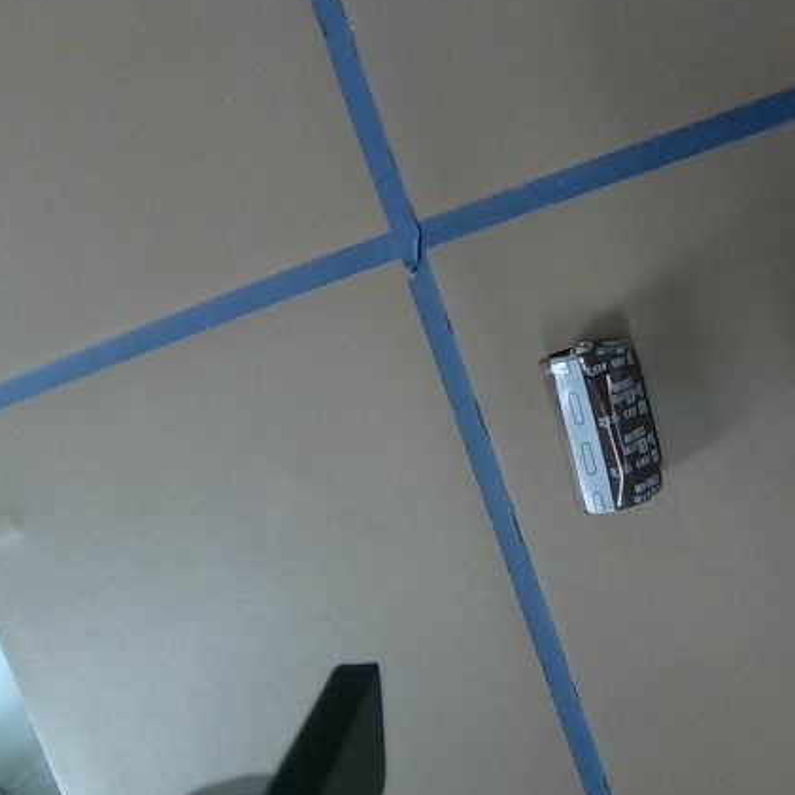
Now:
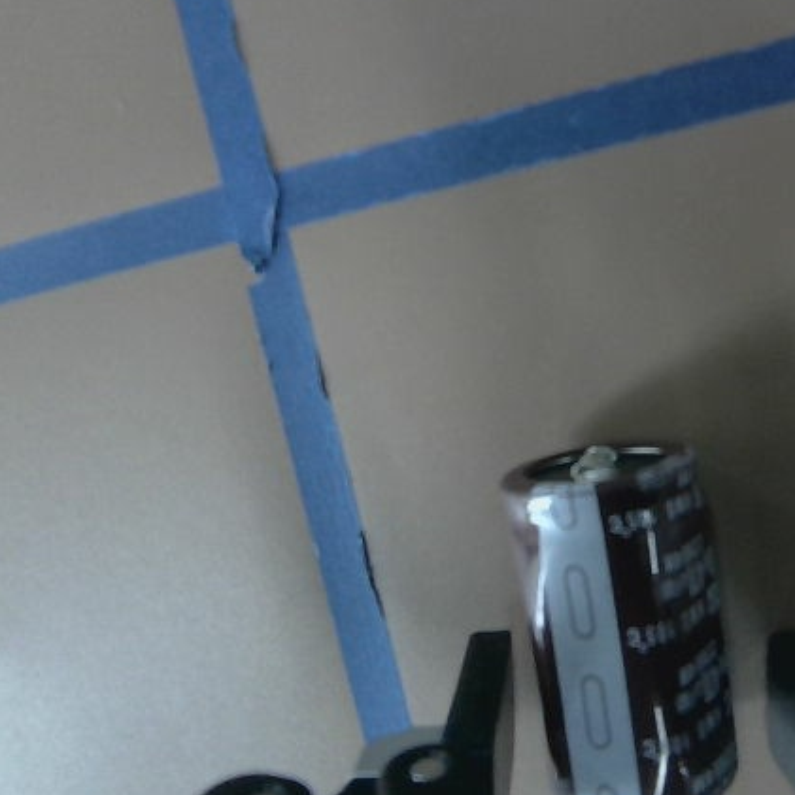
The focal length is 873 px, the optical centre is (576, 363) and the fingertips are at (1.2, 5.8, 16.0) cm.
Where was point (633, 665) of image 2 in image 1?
[602, 435]
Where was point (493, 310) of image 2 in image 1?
[530, 281]
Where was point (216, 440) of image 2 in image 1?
[397, 360]
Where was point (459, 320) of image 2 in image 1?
[514, 287]
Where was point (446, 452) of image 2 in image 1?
[513, 353]
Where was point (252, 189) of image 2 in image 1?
[405, 232]
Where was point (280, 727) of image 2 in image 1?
[439, 505]
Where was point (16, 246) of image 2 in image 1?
[289, 269]
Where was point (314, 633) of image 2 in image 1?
[453, 451]
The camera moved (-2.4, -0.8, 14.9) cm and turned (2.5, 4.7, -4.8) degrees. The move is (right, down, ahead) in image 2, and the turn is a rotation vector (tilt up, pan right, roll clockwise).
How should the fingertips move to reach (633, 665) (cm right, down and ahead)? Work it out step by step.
In image 1: (602, 435)
Lens distortion: small
With the camera's turn undone = (602, 435) rotated by (-2.5, -4.7, 4.8) degrees = (523, 473)
Disparity in y = 473 − 665 = -192 px
Pixels from centre = 473 − 363 = 110 px
Depth = (focal length × move down − pixels from centre × move ahead) ÷ disparity = (873 × (-0.8) − 110 × 14.9) ÷ (-192) = (-698.4 − 1639) ÷ (-192) = -2337.4 ÷ (-192) = 12.2 cm
Right of the camera = (x − centre x) × depth ÷ focal length = (633 − 576) × 12.2 ÷ 873 = 0.8 cm
Down from the camera = (y − centre y) × depth ÷ focal length = (665 − 363) × 12.2 ÷ 873 = 4.2 cm
Offset = (right, down, depth) − fingertips = (0.8, 4.2, 12.2) − (1.2, 5.8, 16.0) = (-0.4, -1.6, -3.8) cm
Between the fingers? no
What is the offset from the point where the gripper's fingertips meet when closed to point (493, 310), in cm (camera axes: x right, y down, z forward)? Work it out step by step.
In image 1: (530, 281)
Lens distortion: small
With the camera's turn undone = (530, 281) rotated by (-2.5, -4.7, 4.8) degrees = (464, 312)
Disparity in x = 464 − 493 = -29 px
Pixels from centre = 464 − 576 = -112 px
Depth = (focal length × move right − pixels from centre × move ahead) ÷ disparity = (873 × (-2.4) − (-112) × 14.9) ÷ (-29) = (-2095.2 − (-1668.8)) ÷ (-29) = -426.4 ÷ (-29) = 14.7 cm
Right of the camera = (x − centre x) × depth ÷ focal length = (493 − 576) × 14.7 ÷ 873 = -1.4 cm
Down from the camera = (y − centre y) × depth ÷ focal length = (310 − 363) × 14.7 ÷ 873 = -0.9 cm
Offset = (right, down, depth) − fingertips = (-1.4, -0.9, 14.7) − (1.2, 5.8, 16.0) = (-2.6, -6.7, -1.3) cm
Between the fingers? no
